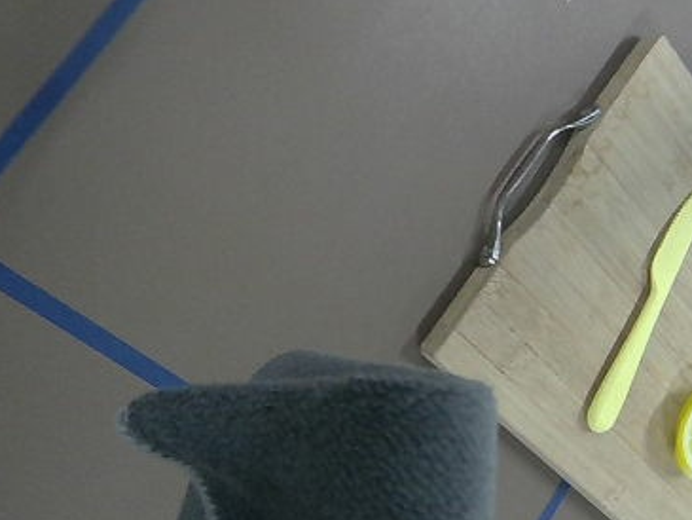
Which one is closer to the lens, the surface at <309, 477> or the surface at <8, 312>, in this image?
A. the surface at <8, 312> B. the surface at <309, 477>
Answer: B
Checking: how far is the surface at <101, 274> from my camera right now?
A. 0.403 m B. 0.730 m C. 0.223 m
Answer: A
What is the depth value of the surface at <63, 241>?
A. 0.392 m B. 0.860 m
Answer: A
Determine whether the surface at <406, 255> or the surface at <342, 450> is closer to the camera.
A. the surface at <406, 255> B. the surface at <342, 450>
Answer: B
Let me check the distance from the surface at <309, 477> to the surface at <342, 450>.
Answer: 0.008 m
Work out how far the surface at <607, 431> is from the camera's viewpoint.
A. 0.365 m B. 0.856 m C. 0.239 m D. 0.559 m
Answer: D
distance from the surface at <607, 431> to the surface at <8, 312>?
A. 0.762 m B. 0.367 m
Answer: B
